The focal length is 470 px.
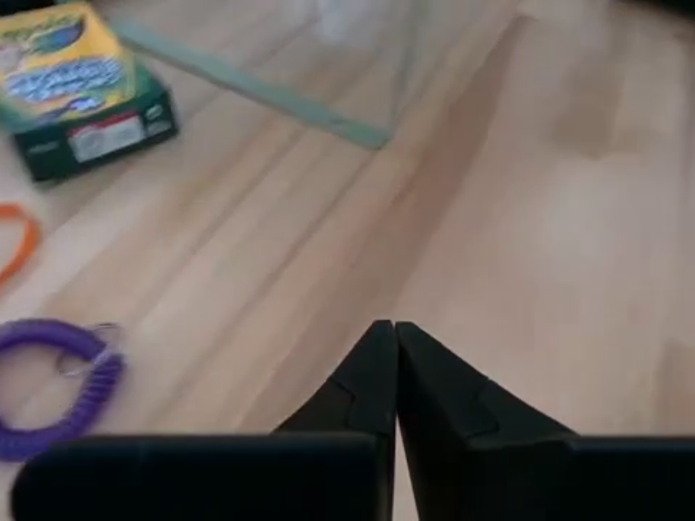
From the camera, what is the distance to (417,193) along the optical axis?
0.780ft

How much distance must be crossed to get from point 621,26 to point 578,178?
214 mm

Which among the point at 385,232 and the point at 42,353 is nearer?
the point at 42,353

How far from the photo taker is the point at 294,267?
0.20 meters

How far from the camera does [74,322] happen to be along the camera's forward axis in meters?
0.17

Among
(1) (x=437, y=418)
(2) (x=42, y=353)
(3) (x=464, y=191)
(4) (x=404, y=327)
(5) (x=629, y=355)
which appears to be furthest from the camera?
(3) (x=464, y=191)

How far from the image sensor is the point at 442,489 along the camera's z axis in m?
0.07

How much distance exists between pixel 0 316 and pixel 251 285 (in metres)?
0.09

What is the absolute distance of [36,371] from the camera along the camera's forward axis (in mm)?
163

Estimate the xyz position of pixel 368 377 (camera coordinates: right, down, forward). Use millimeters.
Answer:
(3, 19, 76)

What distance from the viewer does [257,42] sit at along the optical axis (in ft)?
1.00

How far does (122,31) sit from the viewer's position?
296 millimetres

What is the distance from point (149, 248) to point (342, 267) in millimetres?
82

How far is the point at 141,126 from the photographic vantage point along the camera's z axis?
22.3 centimetres

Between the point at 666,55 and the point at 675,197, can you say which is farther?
the point at 666,55

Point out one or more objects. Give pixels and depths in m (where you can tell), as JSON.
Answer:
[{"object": "yellow-and-green crayon box", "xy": [61, 87], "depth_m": 0.217}, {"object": "purple coil ring", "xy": [32, 390]}]

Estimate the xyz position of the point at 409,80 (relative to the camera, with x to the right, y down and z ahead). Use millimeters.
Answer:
(39, -115, 299)

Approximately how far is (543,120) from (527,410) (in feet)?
0.87
